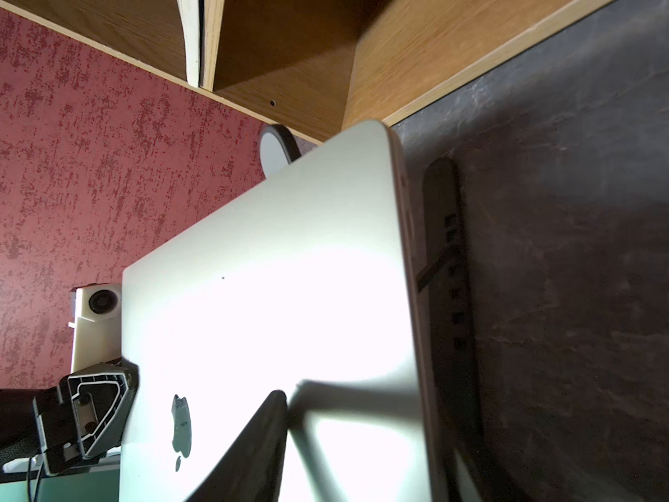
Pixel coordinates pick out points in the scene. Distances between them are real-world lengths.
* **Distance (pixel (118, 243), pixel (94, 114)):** 27.0cm
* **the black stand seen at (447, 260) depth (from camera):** 18.3cm
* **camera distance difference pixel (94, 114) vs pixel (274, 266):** 54.5cm
